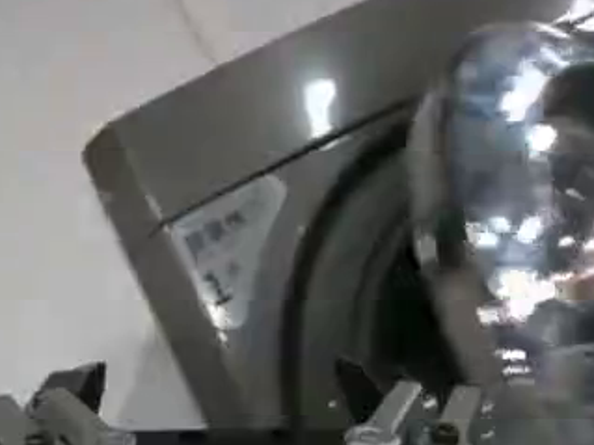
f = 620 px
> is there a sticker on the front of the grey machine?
yes, there is
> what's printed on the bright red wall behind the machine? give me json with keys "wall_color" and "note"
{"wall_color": "white", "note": "the wall is whitish, not bright red, and no print is visible on it"}
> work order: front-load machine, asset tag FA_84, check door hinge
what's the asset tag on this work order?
FA_84
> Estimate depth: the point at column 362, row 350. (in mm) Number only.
601
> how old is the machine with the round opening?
can't tell from the photo
